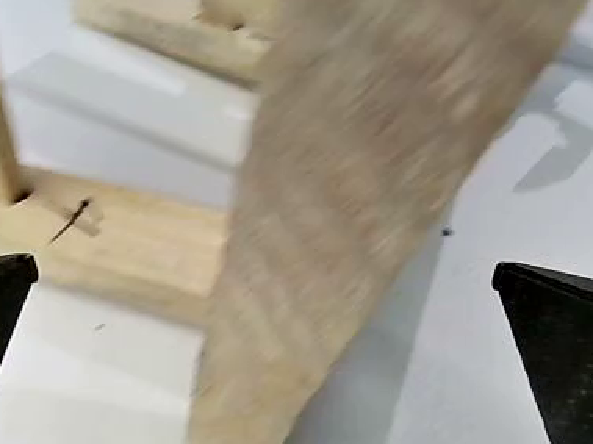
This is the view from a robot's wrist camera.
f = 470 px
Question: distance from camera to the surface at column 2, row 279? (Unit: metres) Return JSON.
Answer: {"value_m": 0.087}

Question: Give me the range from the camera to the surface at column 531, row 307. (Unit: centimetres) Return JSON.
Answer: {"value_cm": 9.2}

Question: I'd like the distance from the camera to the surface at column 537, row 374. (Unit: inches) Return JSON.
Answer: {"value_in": 3.5}

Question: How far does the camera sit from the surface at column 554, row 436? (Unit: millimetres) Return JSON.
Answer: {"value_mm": 82}

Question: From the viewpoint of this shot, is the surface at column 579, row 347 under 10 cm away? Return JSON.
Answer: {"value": true}

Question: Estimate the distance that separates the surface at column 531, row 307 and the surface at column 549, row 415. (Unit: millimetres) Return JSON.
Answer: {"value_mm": 19}

